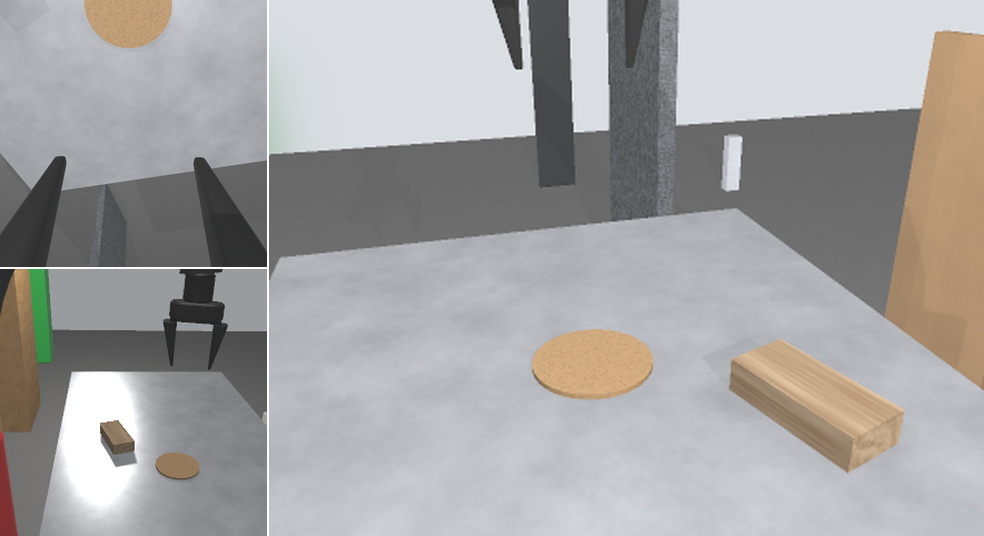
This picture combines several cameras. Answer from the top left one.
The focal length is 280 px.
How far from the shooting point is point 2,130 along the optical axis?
1.386 ft

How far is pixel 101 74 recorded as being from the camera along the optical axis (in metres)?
0.35

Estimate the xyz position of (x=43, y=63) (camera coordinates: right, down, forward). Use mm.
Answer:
(-108, -84, 345)

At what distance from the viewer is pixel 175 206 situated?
84.59 inches

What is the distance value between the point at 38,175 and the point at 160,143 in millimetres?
222

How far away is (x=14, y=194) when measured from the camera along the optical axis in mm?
2051

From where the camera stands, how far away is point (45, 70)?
352mm

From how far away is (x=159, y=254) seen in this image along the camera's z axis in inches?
108.07

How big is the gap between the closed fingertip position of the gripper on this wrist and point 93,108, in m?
0.26

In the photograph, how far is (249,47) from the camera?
0.33 meters

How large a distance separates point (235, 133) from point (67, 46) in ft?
0.87

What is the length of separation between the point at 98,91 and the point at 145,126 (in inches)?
3.42

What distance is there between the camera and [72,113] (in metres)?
0.40

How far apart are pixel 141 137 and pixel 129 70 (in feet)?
0.38

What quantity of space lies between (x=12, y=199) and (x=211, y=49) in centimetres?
209.6

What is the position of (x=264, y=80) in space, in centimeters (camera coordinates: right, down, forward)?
(16.7, -6.8, 35.8)

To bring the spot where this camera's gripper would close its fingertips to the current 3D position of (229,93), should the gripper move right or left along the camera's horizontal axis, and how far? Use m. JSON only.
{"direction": "right", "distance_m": 0.129}

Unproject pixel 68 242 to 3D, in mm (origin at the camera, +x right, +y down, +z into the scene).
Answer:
(-578, 971, 2561)

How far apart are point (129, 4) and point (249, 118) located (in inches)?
9.12

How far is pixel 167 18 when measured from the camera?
0.991 ft
